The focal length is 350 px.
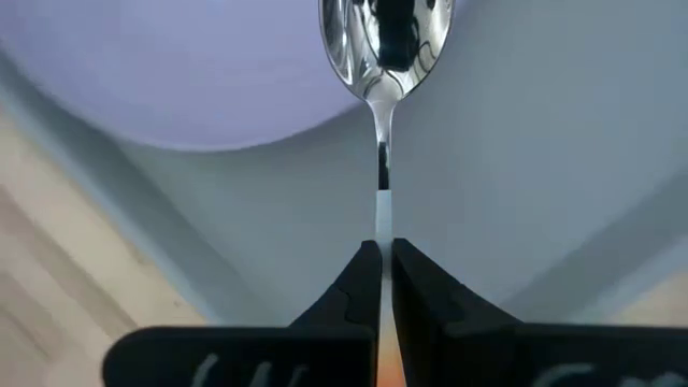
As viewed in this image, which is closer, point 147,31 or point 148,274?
point 147,31

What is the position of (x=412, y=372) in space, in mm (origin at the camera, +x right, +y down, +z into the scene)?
(14, 38, 73)

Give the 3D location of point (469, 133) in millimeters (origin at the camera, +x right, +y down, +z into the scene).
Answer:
(58, -29, 164)

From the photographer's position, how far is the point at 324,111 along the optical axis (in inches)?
6.71

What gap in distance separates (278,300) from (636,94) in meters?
0.200

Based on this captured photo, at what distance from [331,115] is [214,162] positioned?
0.073 metres

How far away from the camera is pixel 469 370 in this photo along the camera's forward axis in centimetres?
4.7

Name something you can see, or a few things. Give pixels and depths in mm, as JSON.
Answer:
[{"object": "spoon", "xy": [388, 43], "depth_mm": 112}]

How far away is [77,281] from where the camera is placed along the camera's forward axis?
22.8 cm

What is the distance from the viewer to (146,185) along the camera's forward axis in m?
0.198

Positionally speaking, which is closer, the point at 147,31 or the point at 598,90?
the point at 598,90

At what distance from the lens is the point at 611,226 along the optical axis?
157 mm

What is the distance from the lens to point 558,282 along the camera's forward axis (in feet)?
0.540

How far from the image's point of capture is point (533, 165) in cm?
16.0

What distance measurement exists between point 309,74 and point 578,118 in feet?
0.413

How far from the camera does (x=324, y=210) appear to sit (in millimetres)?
185

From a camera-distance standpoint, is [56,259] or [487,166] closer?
[487,166]

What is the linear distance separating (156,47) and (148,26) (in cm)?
1.2
